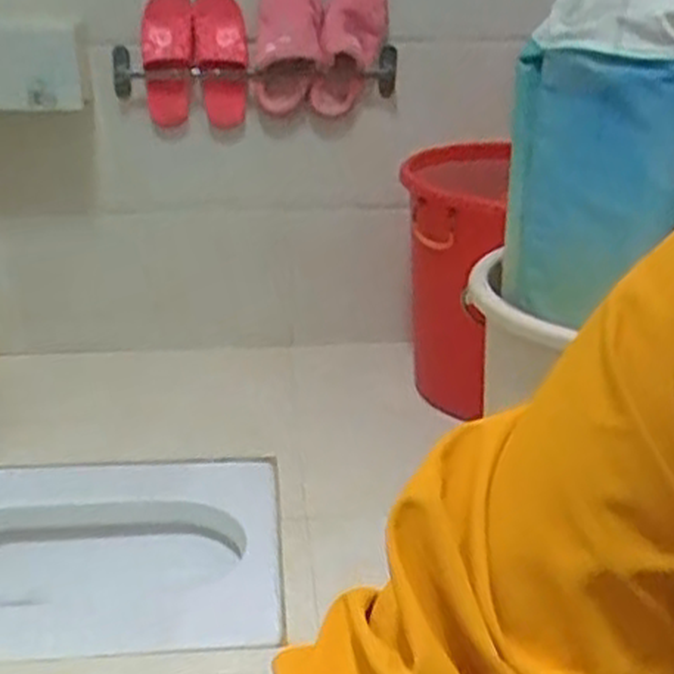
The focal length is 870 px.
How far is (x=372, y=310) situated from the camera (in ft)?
5.793

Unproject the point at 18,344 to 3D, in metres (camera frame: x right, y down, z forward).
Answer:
(-0.620, 0.014, 1.673)

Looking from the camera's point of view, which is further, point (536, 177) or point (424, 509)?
point (536, 177)

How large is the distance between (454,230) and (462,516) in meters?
1.011

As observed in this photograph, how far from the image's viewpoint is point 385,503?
1.467 metres

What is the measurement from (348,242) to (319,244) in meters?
0.092

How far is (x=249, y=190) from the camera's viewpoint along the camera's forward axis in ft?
4.669

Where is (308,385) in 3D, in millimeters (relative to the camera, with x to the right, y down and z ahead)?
(-48, 83, 1476)

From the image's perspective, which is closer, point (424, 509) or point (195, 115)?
point (424, 509)

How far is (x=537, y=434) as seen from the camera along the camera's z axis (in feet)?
0.817

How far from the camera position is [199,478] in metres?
1.303

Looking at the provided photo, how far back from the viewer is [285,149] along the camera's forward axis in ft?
4.718

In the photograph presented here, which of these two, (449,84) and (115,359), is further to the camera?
(115,359)

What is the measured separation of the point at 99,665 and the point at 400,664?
33.34 inches

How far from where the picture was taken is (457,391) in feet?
4.738

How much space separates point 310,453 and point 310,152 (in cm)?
49.7

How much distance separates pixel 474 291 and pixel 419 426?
493mm

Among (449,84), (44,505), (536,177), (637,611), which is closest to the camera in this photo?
(637,611)

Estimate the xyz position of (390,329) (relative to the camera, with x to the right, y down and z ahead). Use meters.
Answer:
(0.111, -0.015, 1.838)

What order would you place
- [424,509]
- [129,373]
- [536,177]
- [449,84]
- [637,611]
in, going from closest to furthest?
[637,611], [424,509], [536,177], [449,84], [129,373]

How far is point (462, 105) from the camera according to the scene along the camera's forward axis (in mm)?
1413

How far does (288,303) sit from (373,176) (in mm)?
269

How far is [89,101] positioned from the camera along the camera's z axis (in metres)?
1.339
